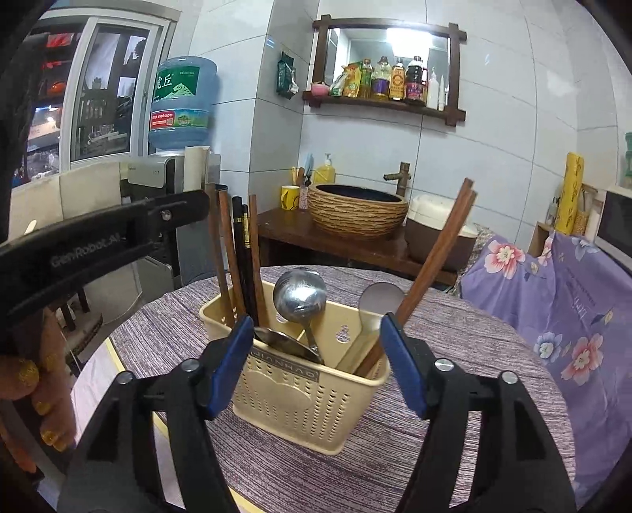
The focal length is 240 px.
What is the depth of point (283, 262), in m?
1.028
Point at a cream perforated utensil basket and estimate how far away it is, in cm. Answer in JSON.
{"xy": [301, 401], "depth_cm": 15.9}
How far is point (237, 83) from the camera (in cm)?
75.4
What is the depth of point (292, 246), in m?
1.037
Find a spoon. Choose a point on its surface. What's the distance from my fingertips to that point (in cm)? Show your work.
Where the fingertips would meet: pixel (318, 321), depth ≈ 12.9 cm
Spoon: pixel (299, 296), depth ≈ 19.7 cm
Ahead = object depth - fingertip depth = 19.7 - 12.9 = 6.8 cm
Right of the fingertips ≈ -1.5 cm
Down from the fingertips ≈ -0.2 cm
Total distance = sqrt(ahead^2 + right^2 + down^2) = sqrt(6.8^2 + (-1.5)^2 + (-0.2)^2) = 7.0 cm
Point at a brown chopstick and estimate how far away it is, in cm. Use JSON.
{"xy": [466, 198], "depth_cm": 12.7}
